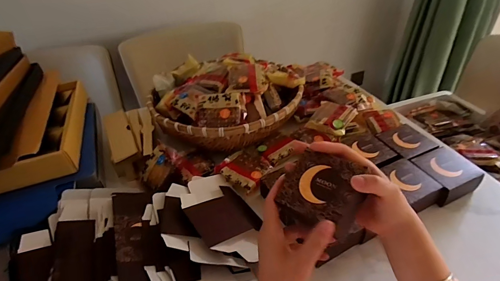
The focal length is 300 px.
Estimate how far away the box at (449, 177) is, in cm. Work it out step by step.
Edges: (436, 148), (465, 195)
Physical span: about 10.2 cm
Span in the image = sqrt((465 - 436)^2 + (195 - 148)^2) = 55 px
Distance = focal length * physical span / span in the image = 300 * 10.2 / 55 = 55.6 cm
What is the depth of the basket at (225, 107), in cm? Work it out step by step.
Edges: (146, 97), (302, 97)
Physical span: about 35.3 cm
Span in the image = 302 - 146 = 156 px
Distance = focal length * physical span / span in the image = 300 * 35.3 / 156 = 67.9 cm
